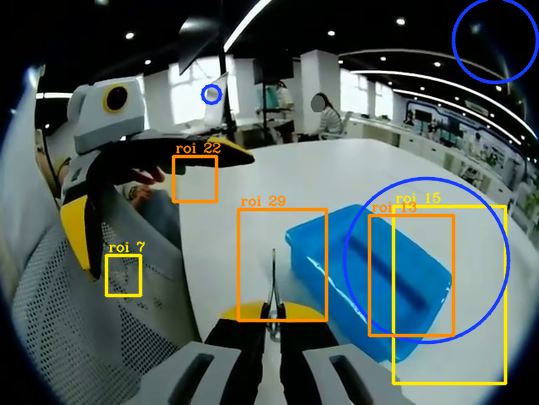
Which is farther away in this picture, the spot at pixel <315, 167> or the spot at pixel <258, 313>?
spot at pixel <315, 167>
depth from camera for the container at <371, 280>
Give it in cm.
18.0
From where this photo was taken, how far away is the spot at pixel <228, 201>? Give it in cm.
35.3
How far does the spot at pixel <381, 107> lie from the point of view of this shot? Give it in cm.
426.7
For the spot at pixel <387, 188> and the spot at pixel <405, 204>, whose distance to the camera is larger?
spot at pixel <387, 188>
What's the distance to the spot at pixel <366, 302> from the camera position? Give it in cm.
15.7
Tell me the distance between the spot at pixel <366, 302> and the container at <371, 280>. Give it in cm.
3.4
